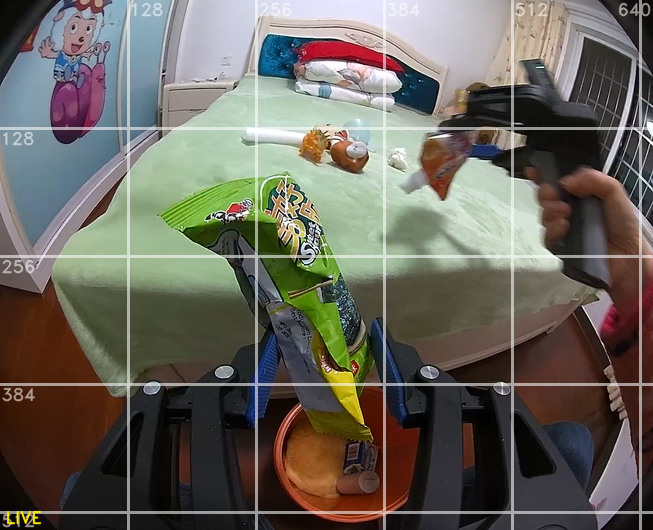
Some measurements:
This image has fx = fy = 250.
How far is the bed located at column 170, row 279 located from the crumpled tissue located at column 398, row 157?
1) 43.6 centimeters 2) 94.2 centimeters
1

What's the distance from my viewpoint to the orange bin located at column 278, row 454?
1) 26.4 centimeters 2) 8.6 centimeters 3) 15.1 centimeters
1

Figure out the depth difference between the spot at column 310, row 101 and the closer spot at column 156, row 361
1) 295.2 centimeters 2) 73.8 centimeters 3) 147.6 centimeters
2

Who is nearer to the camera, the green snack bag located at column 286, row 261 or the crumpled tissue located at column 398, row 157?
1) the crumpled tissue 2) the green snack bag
2

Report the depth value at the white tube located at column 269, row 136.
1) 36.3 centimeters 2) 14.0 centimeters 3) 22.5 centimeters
1

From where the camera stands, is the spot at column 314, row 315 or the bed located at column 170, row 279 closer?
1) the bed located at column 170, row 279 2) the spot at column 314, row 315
2

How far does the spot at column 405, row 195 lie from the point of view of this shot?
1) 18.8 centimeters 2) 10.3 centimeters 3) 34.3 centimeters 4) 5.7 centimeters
3

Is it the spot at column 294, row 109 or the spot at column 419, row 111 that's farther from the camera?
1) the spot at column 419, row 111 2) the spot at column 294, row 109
1

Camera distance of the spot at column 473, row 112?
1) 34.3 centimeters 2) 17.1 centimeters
2

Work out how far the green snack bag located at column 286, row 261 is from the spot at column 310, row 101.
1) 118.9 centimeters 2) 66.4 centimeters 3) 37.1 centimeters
1

